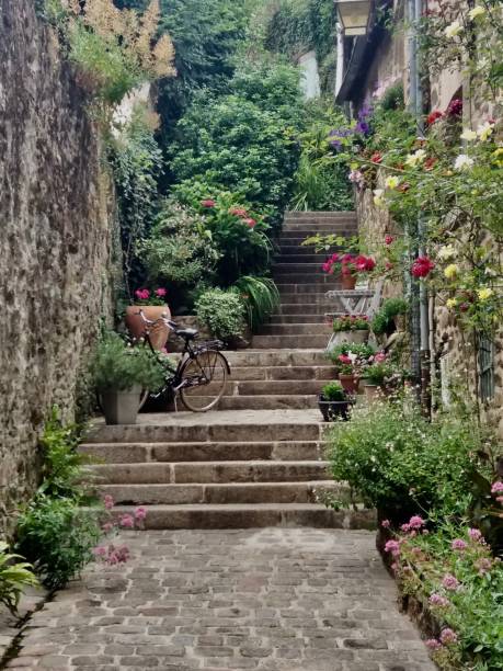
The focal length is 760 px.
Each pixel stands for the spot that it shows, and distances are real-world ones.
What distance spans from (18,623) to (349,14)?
23.3ft

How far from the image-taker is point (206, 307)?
34.1ft

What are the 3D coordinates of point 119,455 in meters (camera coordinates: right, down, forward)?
(-1.20, 1.09, 6.97)

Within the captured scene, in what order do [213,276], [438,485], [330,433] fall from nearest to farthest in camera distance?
[438,485], [330,433], [213,276]

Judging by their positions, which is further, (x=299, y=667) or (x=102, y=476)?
(x=102, y=476)

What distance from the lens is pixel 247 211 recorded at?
1149 cm

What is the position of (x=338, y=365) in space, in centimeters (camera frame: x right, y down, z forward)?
(96, 34, 851)

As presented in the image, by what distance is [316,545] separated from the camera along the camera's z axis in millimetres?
5461

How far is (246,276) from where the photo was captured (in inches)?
443

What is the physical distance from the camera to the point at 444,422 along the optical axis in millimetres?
5105

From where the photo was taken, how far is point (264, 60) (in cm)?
1528

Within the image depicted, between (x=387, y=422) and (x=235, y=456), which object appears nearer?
(x=387, y=422)

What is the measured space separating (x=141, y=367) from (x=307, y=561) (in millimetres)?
3117

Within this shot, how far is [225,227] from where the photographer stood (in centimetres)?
1112

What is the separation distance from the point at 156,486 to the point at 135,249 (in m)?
4.51

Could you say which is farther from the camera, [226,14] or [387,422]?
[226,14]

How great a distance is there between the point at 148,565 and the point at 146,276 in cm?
603

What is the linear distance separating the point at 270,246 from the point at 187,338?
428 cm

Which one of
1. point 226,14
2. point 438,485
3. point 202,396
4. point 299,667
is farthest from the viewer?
point 226,14

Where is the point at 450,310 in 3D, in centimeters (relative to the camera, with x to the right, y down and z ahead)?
(144, -18, 552)

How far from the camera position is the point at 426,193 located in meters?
3.76

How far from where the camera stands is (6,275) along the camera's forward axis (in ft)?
16.9

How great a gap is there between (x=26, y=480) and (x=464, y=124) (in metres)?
3.87
